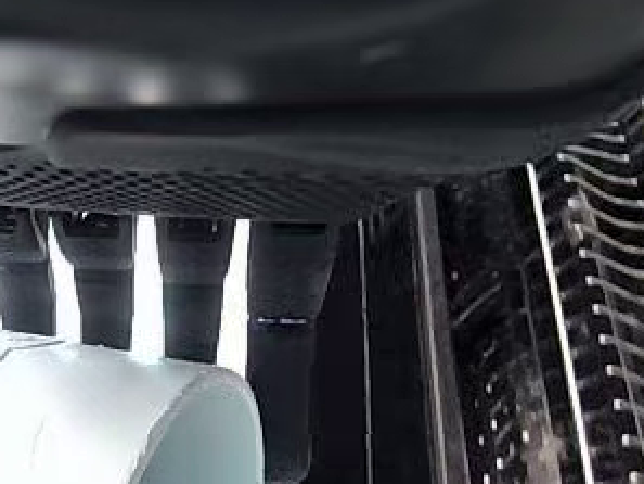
Prompt: Estimate how far pixel x=198, y=163 lies from pixel x=308, y=83 in the physical scene. Answer in a sentence.
Response: A string stretched from pixel x=308, y=83 to pixel x=198, y=163 would measure 16mm.

Prompt: What's nearer the camera in this picture, pixel x=209, y=268 or pixel x=308, y=83? Answer in a sentence.
Response: In the comparison between pixel x=209, y=268 and pixel x=308, y=83, the closer to the camera is pixel x=308, y=83.

Prompt: From where this photo was taken, how far away is pixel x=72, y=157? Answer in a sentence.
Response: The camera is separated from pixel x=72, y=157 by 62mm.

Prompt: Order pixel x=287, y=77 and pixel x=601, y=335 by distance to the camera: which is closest? Answer in a sentence.
Response: When pixel x=287, y=77 and pixel x=601, y=335 are compared by distance to the camera, the closer is pixel x=287, y=77.

Prompt: What's the z-distance of pixel x=597, y=87 from the camera? Answer in a sentence.
Response: Pixel x=597, y=87 sits 64mm from the camera.

Prompt: Pixel x=198, y=163 — depth? Answer in a sentence.
Response: The picture puts pixel x=198, y=163 at a depth of 67mm.

Prompt: distance pixel x=287, y=77 and pixel x=209, y=268
Answer in a sentence.
Response: The straight-line distance between pixel x=287, y=77 and pixel x=209, y=268 is 85mm.

